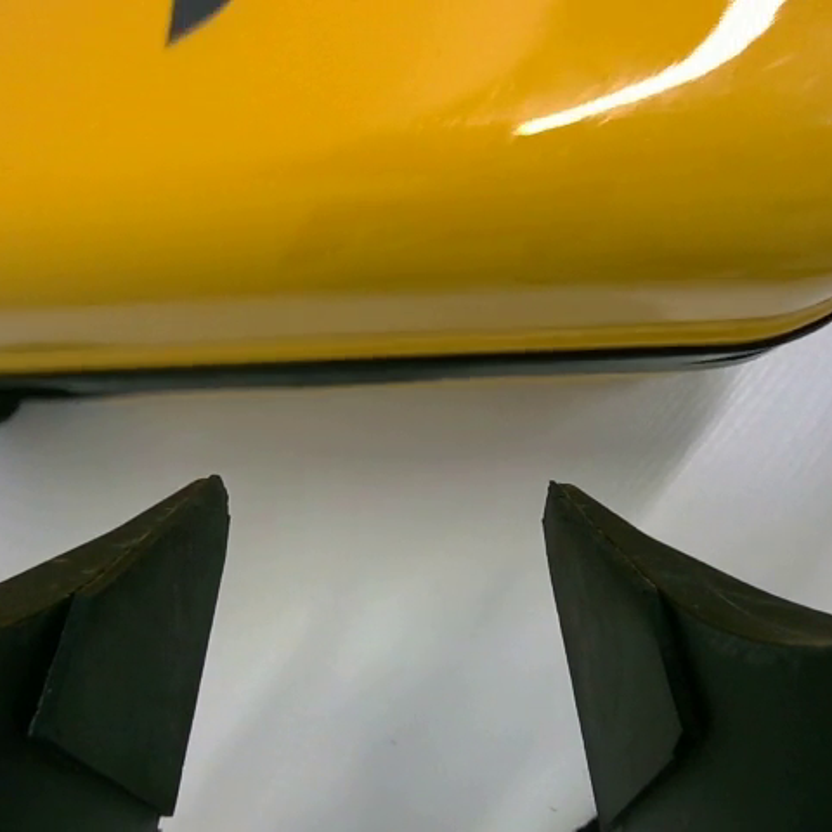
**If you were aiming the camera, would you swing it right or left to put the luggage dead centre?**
Left.

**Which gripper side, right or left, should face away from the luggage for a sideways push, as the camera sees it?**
Right.

